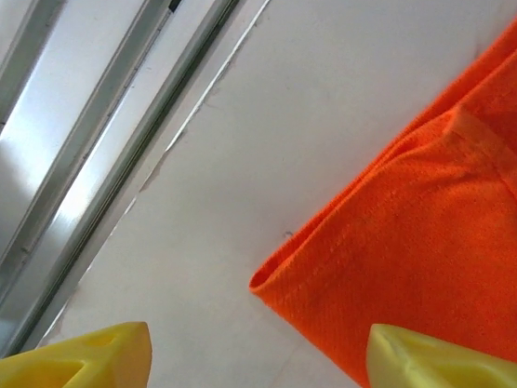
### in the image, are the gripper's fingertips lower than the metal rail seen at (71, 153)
Yes.

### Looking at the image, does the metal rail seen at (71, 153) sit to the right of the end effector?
no

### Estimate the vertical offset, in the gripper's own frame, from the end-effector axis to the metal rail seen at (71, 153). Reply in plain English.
The up/down offset of the metal rail seen at (71, 153) from the tool axis, in the gripper's frame, is 33 mm up.

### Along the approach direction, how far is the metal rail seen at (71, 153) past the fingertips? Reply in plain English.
Moving straight along its axis, the tool tip reaches the level of the metal rail seen at (71, 153) after 52 mm.

